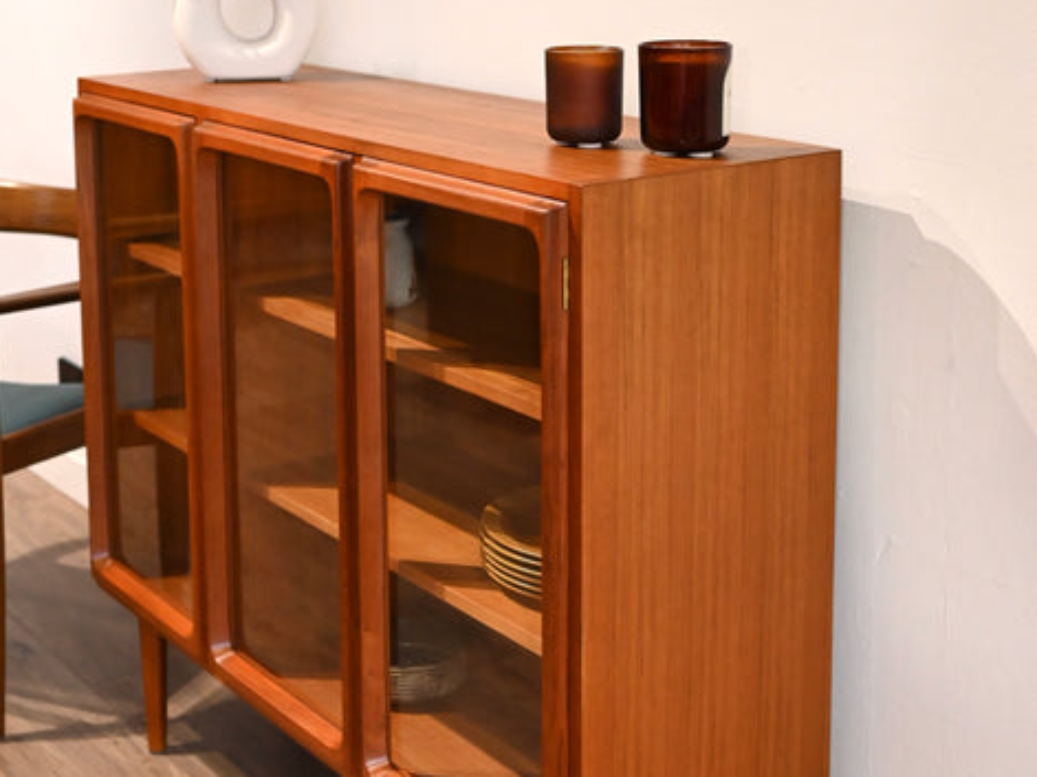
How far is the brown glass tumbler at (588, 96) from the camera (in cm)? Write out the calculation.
Endpoints: (583, 45), (583, 146)
Real size ≈ 9.8 cm
Size in the image = 146 - 45 = 101 px
Focal length ≈ 1640 px
Distance = focal length · real size / size in the image = 1640 · 9.8 / 101 = 159.1 cm
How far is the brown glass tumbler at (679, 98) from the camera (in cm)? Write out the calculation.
Endpoints: (685, 40), (685, 157)
Real size ≈ 11.0 cm
Size in the image = 157 - 40 = 117 px
Distance = focal length · real size / size in the image = 1640 · 11.0 / 117 = 154.2 cm
